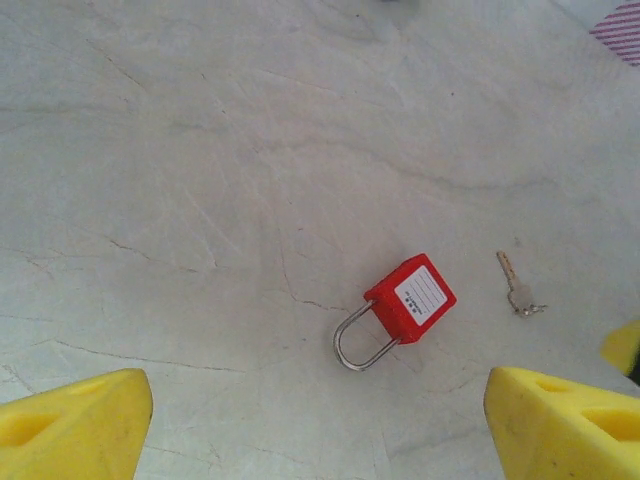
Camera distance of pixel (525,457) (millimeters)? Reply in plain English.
Estimated at 78mm.
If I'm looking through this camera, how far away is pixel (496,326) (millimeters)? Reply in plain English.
Depth: 281mm.
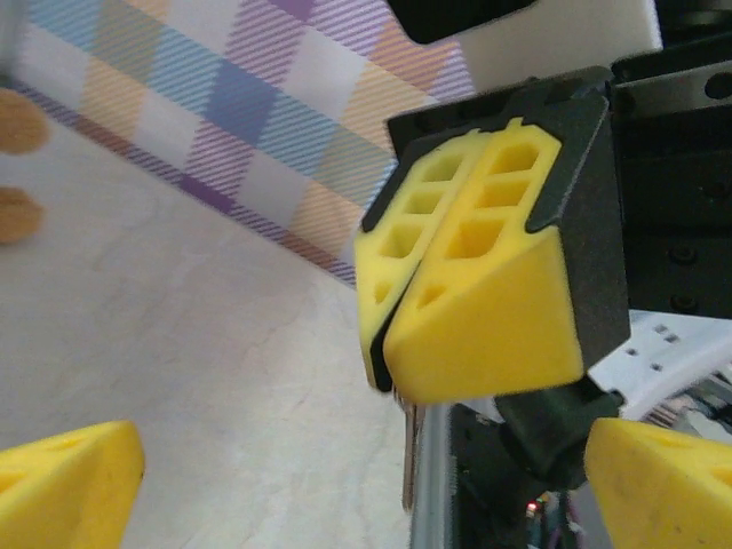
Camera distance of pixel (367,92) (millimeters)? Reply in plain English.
Estimated at 586mm.
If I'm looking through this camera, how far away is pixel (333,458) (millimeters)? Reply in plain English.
Depth: 361mm.
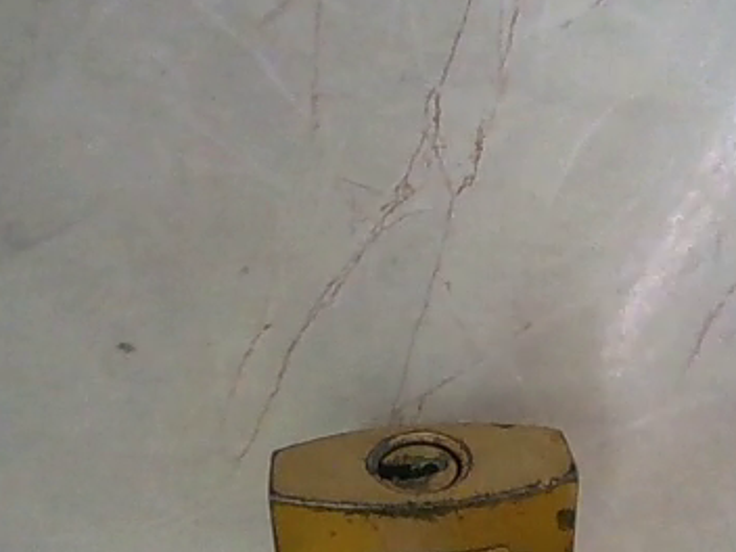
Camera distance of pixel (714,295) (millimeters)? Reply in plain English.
Estimated at 94mm.
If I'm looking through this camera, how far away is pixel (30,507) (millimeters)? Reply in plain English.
Depth: 101mm.
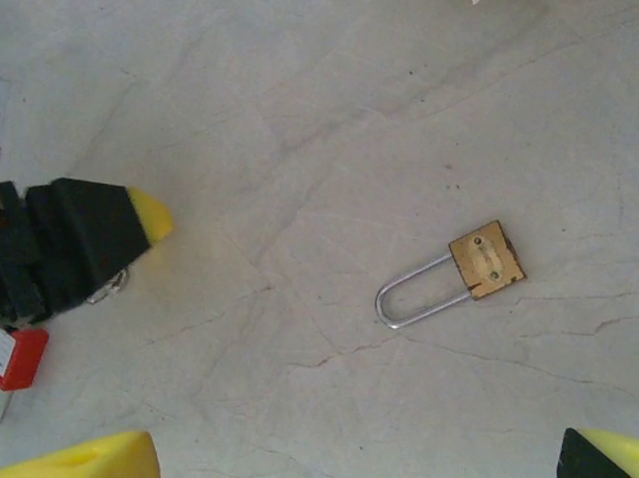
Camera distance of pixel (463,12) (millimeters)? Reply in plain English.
Estimated at 258mm.
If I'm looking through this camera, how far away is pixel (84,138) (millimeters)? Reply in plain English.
Depth: 388mm.
